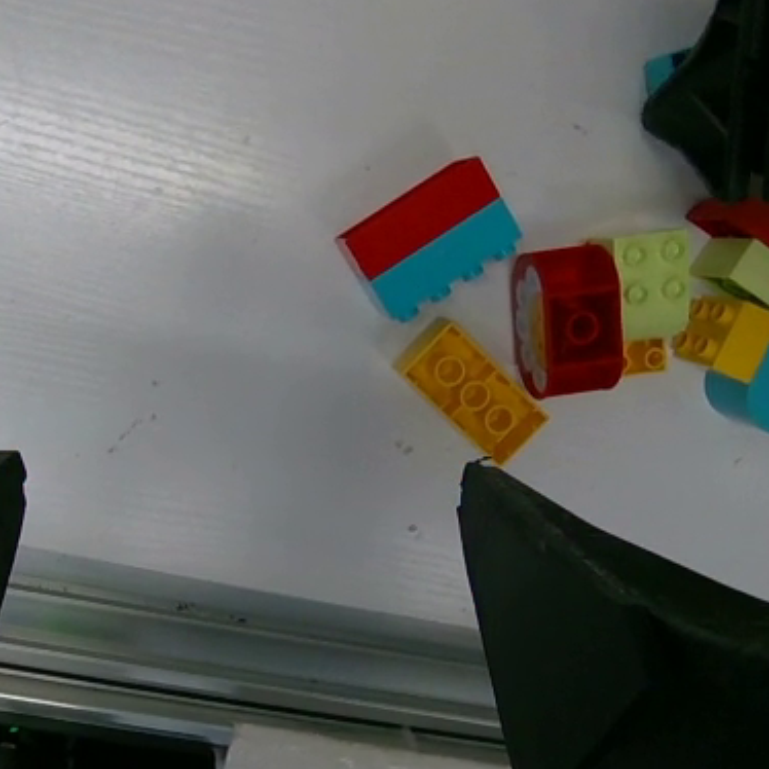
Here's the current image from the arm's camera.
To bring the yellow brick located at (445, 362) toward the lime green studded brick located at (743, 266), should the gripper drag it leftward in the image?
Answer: no
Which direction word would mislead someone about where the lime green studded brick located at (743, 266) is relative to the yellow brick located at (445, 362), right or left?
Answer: left
